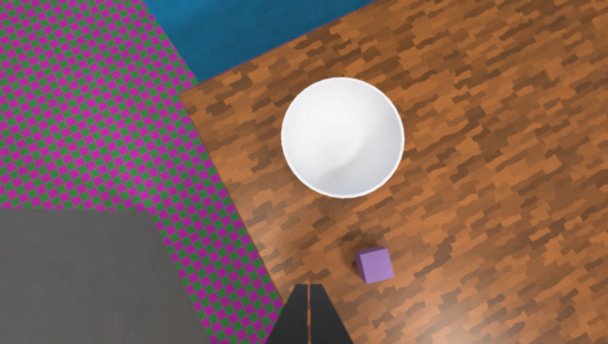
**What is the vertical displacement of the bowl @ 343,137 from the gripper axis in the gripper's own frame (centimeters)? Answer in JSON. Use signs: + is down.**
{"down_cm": -1.0}

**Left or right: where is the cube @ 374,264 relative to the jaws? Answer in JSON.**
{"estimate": "right"}

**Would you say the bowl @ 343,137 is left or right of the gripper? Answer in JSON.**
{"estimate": "right"}

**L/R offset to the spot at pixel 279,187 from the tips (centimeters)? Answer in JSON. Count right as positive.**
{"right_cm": -3.8}

